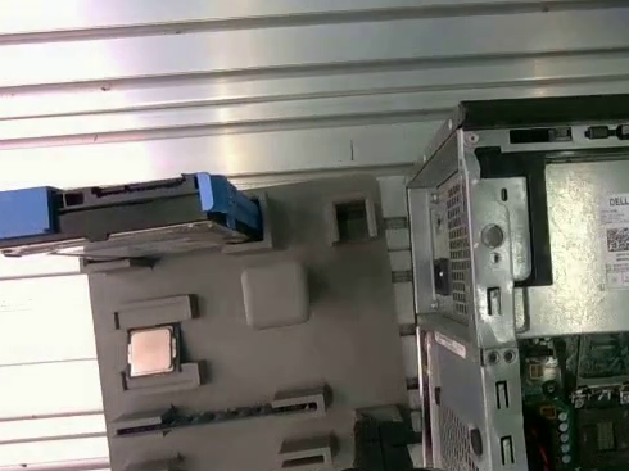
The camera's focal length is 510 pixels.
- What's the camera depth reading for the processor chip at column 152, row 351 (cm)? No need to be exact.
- 36 cm from the camera.
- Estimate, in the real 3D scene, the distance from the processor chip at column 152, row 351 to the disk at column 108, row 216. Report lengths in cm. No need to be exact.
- I get 16 cm.
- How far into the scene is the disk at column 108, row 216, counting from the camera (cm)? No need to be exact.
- 23 cm from the camera.
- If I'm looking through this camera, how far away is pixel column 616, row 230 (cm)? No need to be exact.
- Approximately 21 cm.
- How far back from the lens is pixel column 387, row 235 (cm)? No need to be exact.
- About 38 cm.
